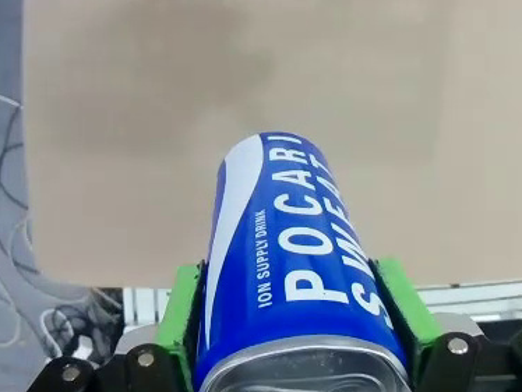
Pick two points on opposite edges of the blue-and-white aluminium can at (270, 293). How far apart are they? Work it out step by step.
True size ≈ 4.4 cm
Endpoints: (206, 297), (376, 289)
Size in pixels = √((376 - 206)² + (297 - 289)²) = 170 px
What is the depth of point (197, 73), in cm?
44.6
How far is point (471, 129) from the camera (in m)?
0.498
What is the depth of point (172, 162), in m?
0.468
